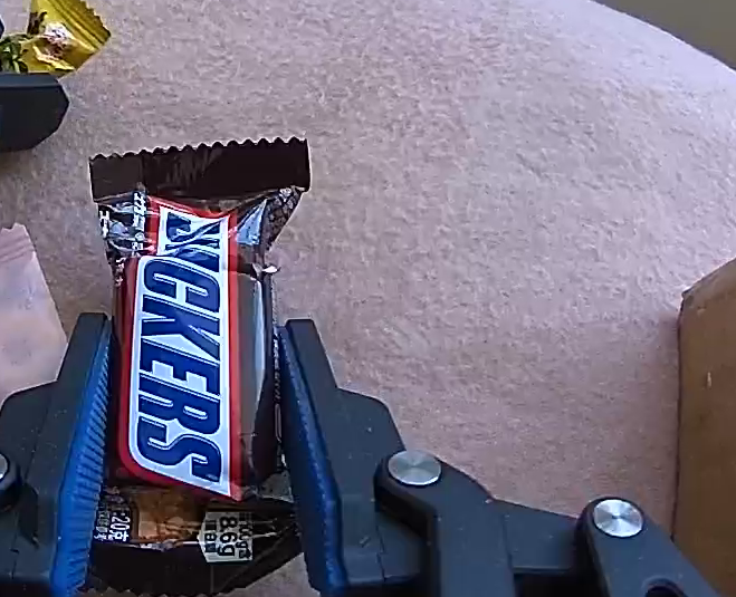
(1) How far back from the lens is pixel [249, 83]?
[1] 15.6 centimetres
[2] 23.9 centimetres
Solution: 1
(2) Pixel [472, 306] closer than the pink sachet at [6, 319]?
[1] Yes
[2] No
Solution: 2
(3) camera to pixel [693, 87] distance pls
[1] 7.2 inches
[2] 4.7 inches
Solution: 1
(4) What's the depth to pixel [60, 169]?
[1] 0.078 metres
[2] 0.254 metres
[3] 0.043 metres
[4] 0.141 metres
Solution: 4
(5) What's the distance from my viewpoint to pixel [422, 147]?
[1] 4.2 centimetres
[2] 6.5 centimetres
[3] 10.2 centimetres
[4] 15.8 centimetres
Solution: 4
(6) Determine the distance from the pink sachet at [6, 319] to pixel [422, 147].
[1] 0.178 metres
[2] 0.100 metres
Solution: 2
